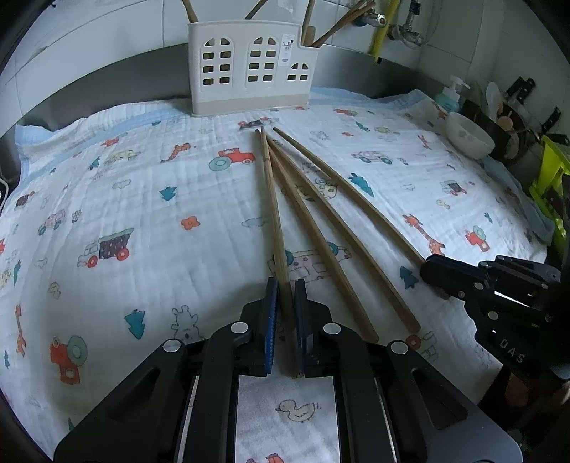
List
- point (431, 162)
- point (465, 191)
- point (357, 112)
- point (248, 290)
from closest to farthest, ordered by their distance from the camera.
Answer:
point (248, 290), point (465, 191), point (431, 162), point (357, 112)

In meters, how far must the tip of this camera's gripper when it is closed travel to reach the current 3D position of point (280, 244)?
0.028

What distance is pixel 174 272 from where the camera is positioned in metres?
0.124

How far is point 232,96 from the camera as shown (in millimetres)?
260

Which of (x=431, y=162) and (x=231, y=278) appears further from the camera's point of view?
(x=431, y=162)

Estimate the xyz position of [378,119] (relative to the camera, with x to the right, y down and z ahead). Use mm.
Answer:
(165, -200, 335)

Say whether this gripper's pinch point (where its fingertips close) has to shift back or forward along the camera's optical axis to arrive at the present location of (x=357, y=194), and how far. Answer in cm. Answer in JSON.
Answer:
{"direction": "forward", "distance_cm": 4.8}

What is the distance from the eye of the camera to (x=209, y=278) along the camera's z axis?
125 mm

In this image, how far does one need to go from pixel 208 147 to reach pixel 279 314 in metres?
0.185

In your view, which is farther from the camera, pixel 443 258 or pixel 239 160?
pixel 239 160

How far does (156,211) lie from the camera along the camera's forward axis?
0.496 feet

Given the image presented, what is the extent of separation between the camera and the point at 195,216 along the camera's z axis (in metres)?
0.153

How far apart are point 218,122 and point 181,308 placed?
0.238 metres

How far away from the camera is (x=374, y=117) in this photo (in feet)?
1.101

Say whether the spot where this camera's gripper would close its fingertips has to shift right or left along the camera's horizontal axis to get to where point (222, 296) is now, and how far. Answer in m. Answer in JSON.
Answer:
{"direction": "left", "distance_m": 0.037}

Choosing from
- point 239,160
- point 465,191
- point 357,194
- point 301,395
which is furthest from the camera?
point 465,191

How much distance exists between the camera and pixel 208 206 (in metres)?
0.161

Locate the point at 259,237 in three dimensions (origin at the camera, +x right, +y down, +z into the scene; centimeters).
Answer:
(-1.9, 0.5, 14.8)

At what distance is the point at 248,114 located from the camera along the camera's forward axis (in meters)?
0.274

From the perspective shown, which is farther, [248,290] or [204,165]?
[204,165]

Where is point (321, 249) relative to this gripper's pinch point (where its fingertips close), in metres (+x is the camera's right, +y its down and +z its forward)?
(0.023, -0.022, 0.014)

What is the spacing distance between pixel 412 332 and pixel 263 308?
9.8 cm

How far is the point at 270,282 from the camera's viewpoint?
116 millimetres

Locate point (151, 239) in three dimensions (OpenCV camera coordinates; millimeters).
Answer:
(-96, 7, 136)

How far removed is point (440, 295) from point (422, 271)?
0.084 ft

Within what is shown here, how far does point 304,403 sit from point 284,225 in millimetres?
116

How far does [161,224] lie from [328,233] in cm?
12.4
